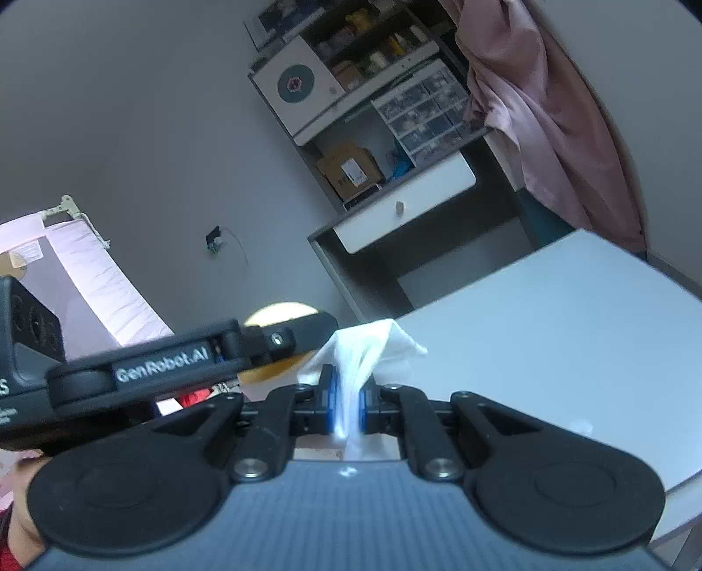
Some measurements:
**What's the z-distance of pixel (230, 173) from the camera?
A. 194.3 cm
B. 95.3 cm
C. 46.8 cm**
A.

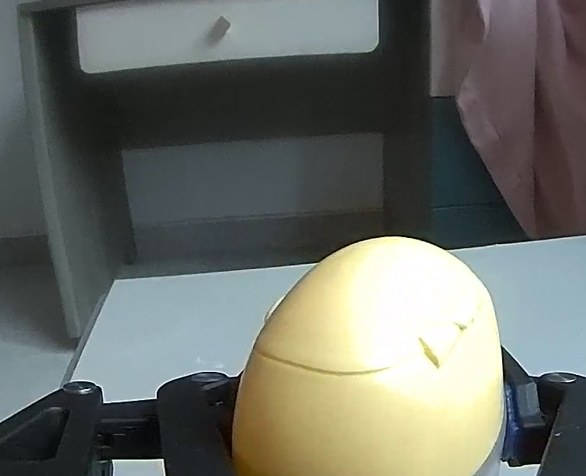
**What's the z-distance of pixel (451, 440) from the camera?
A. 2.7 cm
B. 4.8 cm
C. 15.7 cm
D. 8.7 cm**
D.

